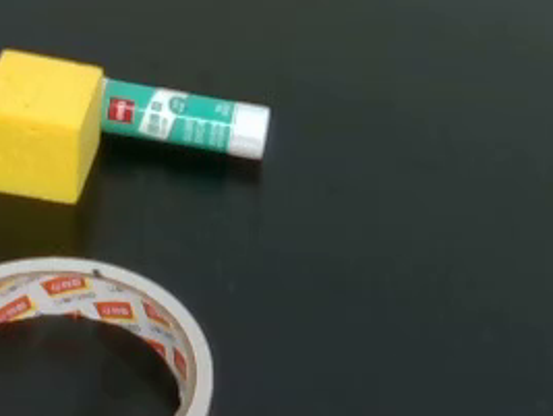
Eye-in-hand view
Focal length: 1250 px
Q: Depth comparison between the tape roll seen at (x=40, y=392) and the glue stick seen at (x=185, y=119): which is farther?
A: glue stick
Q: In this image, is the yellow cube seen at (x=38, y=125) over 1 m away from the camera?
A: no
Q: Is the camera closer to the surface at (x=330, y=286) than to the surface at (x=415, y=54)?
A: yes
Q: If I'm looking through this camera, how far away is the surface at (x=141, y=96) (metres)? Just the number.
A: 0.490
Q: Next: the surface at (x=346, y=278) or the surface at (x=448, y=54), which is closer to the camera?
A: surface at (x=346, y=278)
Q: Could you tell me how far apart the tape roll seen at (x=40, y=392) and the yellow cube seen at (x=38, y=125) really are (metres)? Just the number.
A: 0.096
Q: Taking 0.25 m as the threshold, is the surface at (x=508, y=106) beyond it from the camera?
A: yes
